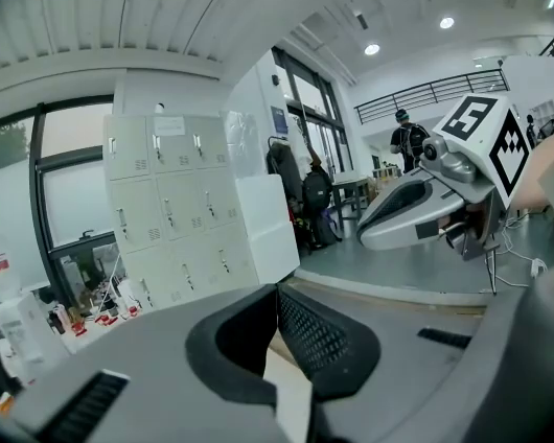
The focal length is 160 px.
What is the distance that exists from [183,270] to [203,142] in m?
0.97

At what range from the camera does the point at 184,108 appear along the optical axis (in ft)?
4.28

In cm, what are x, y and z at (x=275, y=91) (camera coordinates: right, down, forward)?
(-2.7, -219.5, 217.0)

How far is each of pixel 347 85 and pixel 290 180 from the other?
6.33 meters

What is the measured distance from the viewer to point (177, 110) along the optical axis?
1.26 m

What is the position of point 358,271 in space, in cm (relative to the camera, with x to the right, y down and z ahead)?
(76.9, 48.4, 139.5)

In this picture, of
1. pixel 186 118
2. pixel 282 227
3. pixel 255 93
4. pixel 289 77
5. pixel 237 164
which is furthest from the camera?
pixel 289 77

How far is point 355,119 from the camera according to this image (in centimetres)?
495.9

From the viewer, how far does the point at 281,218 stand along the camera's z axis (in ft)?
5.22

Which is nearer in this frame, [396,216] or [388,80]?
[396,216]

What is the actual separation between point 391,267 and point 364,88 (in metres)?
6.80

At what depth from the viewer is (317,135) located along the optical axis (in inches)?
142.84

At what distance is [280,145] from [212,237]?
4.494 feet

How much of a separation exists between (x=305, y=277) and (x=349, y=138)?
5.14 meters

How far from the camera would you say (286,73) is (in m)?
2.88

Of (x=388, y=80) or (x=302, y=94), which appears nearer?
(x=302, y=94)

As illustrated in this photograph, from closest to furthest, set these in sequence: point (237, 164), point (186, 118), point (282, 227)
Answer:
point (186, 118) < point (237, 164) < point (282, 227)

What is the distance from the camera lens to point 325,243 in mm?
2099

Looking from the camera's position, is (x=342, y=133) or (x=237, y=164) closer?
(x=237, y=164)

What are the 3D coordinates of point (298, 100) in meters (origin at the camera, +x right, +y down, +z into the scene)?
(0.499, -2.770, 3.028)

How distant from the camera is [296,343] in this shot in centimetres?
8.9

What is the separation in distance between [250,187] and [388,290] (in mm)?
1422

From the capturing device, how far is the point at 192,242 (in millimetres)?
1060
